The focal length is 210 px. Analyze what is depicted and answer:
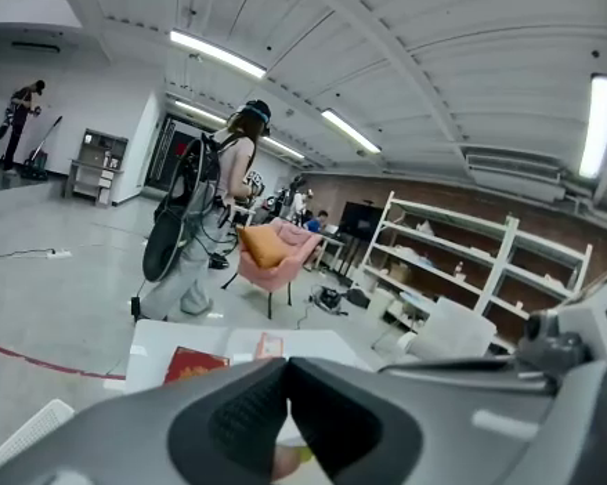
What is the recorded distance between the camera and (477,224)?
2.42m

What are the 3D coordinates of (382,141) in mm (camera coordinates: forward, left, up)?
(3609, -1470, 1869)

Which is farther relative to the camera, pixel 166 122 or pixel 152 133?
pixel 166 122

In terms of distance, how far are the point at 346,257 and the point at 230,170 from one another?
382.3cm

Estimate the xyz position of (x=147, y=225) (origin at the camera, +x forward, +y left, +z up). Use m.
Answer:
(2.789, 2.453, 0.291)

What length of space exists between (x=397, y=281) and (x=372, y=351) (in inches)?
57.37

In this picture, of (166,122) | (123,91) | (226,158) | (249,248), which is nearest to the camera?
(226,158)

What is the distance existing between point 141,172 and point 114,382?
5.55 metres

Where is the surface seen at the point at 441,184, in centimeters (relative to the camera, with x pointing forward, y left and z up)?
(341.8, -250.4, 106.3)

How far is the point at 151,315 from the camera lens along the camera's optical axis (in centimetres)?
108.0

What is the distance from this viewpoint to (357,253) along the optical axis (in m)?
4.42

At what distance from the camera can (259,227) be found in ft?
6.58

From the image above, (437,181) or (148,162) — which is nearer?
(437,181)

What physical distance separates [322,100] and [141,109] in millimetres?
3218

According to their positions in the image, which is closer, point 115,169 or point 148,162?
point 115,169

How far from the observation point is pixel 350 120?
3.34 metres

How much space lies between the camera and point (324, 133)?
4234 millimetres

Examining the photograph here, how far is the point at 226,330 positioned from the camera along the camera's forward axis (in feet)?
2.54

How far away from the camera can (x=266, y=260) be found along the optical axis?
1793 millimetres

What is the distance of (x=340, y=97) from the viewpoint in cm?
275.8

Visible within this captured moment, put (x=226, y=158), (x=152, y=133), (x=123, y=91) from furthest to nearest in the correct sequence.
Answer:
(x=152, y=133)
(x=123, y=91)
(x=226, y=158)

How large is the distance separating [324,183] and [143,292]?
5.59 metres

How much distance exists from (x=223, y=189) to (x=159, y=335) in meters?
0.81
